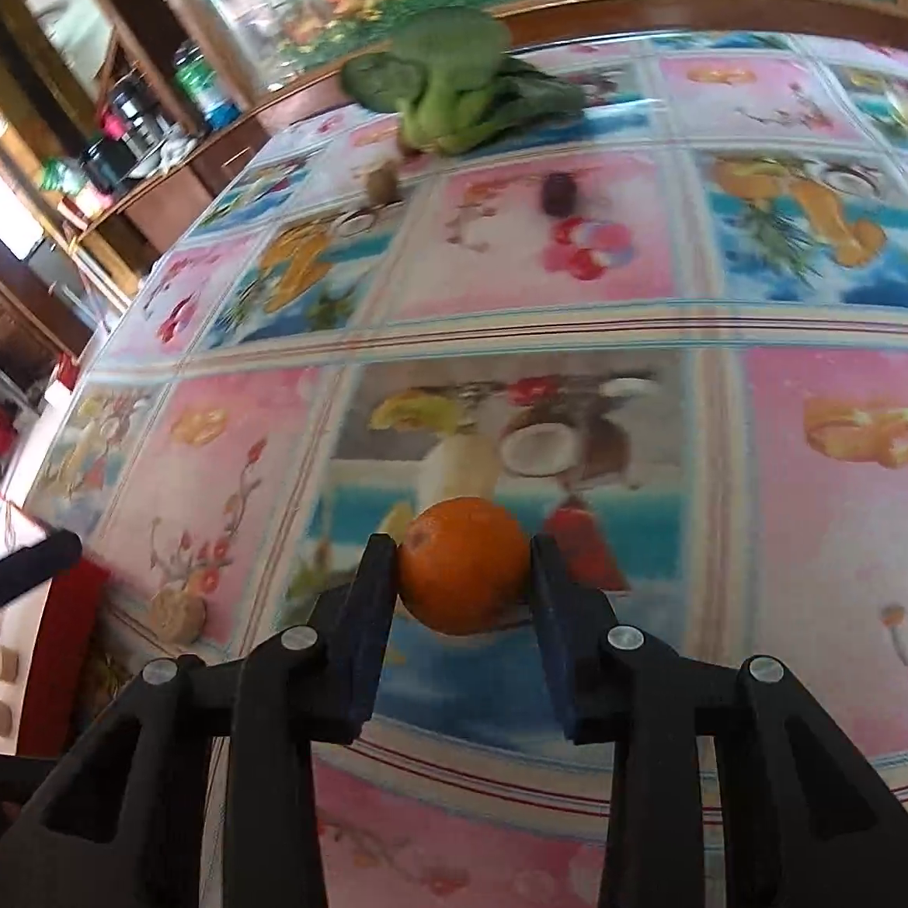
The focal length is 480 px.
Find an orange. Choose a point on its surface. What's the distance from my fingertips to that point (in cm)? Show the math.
Where the fingertips would meet: pixel (466, 555), depth ≈ 12.9 cm
Orange: pixel (465, 548), depth ≈ 10.3 cm
Ahead = object depth - fingertip depth = 10.3 - 12.9 = -2.6 cm
Right of the fingertips ≈ 0.0 cm
Down from the fingertips ≈ -0.9 cm
Total distance = √(ahead² + right² + down²) = √((-2.6)² + 0.0² + (-0.9)²) = 2.8 cm
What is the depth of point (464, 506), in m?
0.112
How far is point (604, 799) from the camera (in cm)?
8.3
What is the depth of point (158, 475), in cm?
20.7
